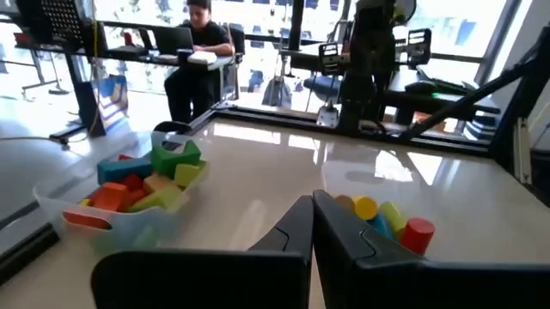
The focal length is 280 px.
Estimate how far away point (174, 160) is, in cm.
37.9
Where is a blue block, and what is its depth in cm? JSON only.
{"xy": [113, 171], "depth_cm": 35.3}
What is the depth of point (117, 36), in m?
2.303
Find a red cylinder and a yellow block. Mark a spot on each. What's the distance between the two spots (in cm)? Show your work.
Red cylinder: pixel (415, 239), depth ≈ 31.2 cm
Yellow block: pixel (365, 207), depth ≈ 36.2 cm
Gap in the image plane ≈ 4.9 cm
Depth gap = 36.2 − 31.2 = 5.0 cm
Total distance = √(gap in the image plane² + depth gap²) = √(4.9² + 5.0²) = 7.0 cm
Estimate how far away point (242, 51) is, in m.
2.768
